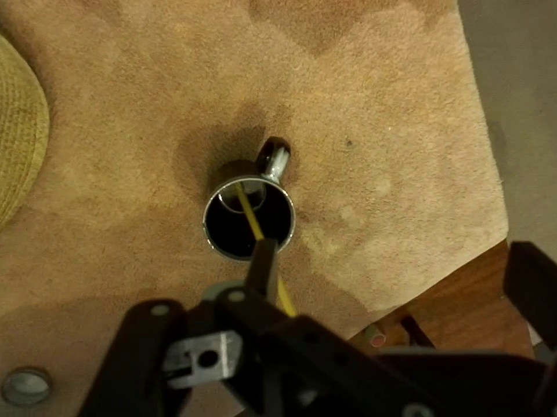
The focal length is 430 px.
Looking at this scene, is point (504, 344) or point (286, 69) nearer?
point (286, 69)

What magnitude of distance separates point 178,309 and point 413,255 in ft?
1.347

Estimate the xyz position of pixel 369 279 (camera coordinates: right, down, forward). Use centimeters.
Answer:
(10.4, 8.1, 47.9)

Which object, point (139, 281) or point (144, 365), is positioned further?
point (139, 281)

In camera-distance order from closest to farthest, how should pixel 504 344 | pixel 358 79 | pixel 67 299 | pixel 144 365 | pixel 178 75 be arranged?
pixel 144 365 → pixel 178 75 → pixel 358 79 → pixel 67 299 → pixel 504 344

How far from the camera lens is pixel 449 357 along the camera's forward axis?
0.092 metres

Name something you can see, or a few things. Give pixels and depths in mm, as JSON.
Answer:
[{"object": "towel", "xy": [393, 185], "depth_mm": 443}]

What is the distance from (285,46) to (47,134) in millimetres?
209

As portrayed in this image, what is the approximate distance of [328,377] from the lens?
79 millimetres

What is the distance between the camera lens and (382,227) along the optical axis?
0.457 m

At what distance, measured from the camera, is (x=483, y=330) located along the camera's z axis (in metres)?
0.547

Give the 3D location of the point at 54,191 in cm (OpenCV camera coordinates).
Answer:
(-19.6, -1.5, 39.1)

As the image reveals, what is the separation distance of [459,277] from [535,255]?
1.321 feet

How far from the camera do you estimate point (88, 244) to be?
41.2 cm

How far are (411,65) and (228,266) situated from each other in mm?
270

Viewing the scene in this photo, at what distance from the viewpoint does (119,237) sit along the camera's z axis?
0.415 meters

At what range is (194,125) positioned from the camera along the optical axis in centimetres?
39.0

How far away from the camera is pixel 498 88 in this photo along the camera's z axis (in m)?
1.257
